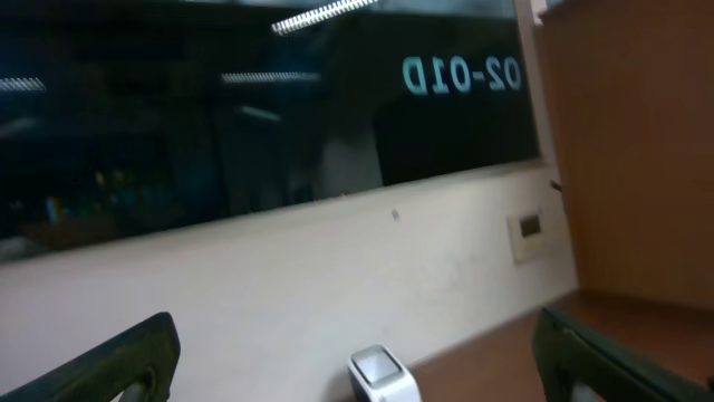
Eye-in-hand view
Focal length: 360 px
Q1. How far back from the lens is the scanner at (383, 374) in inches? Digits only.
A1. 25

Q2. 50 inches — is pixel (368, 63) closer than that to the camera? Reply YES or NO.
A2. YES

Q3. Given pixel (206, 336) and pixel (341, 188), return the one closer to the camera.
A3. pixel (206, 336)

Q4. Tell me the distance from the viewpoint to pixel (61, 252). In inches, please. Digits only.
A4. 21

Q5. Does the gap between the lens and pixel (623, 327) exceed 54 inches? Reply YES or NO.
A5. NO

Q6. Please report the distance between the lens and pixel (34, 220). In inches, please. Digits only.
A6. 21

